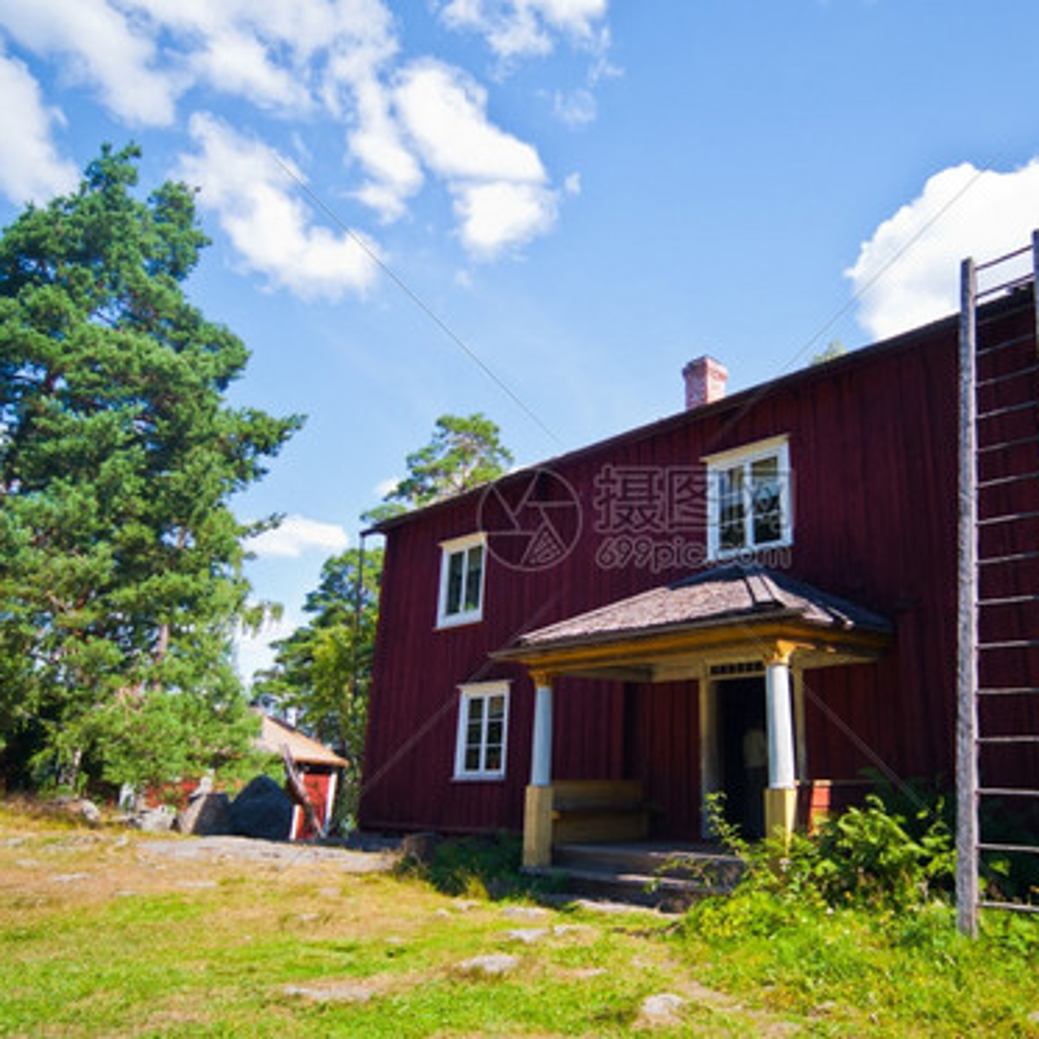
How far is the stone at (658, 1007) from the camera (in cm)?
509.6
